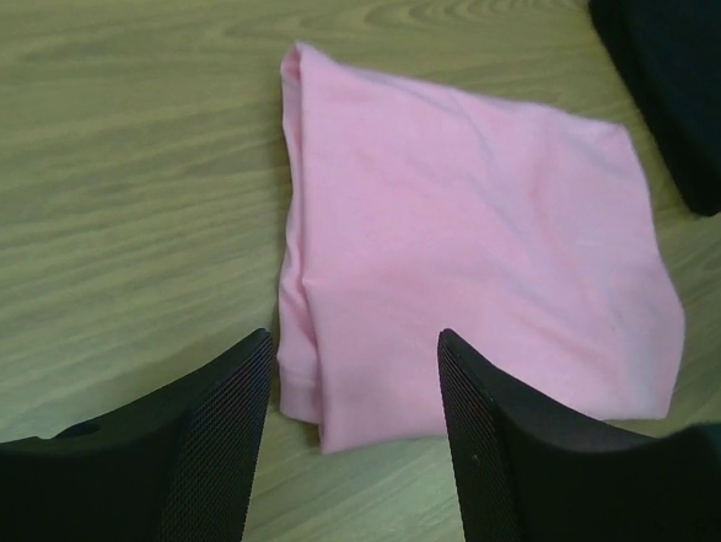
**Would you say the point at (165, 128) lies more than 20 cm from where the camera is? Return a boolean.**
True

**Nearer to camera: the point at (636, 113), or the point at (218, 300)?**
The point at (218, 300)

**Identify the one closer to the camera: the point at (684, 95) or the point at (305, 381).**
The point at (305, 381)

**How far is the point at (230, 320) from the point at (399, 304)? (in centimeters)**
Around 8.3 cm

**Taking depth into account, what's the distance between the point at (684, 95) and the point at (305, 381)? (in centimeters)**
Around 36.6 cm

